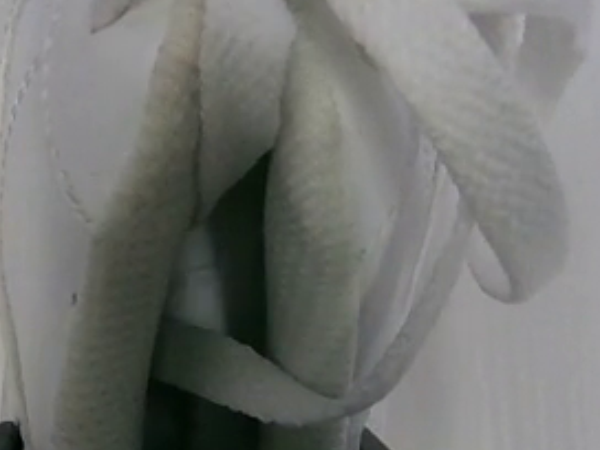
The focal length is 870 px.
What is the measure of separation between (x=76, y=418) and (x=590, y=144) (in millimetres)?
236

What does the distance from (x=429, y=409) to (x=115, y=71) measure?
204 millimetres

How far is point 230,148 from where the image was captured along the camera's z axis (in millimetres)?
91

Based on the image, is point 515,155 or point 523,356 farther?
point 523,356

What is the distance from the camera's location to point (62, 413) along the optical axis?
0.09m

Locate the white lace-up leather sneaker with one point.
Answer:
(51, 148)

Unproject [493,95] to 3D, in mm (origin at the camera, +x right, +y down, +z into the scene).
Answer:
(19, -13, 93)

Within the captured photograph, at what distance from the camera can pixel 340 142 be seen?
93 millimetres

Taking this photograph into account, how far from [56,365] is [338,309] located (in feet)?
0.11

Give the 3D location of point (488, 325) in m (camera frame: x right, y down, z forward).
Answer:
(0.059, 0.032, 0.279)

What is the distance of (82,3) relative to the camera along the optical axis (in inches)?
3.85

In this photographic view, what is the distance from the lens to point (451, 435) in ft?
0.89

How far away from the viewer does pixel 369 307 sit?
0.10m

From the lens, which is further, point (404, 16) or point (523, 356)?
point (523, 356)

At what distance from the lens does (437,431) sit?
0.890 ft

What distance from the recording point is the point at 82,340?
3.61 inches
